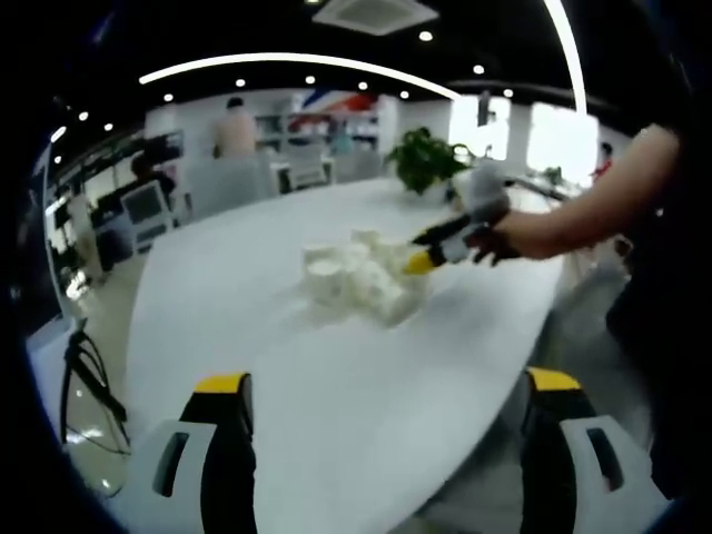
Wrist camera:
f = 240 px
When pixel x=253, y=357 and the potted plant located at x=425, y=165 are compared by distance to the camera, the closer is pixel x=253, y=357.
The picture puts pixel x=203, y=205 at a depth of 0.857 m.
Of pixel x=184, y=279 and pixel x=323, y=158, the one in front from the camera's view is pixel x=184, y=279.
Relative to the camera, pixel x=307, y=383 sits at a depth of 0.259 m.
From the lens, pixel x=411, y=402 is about 0.242 m away.
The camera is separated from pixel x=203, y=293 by 0.397 m.
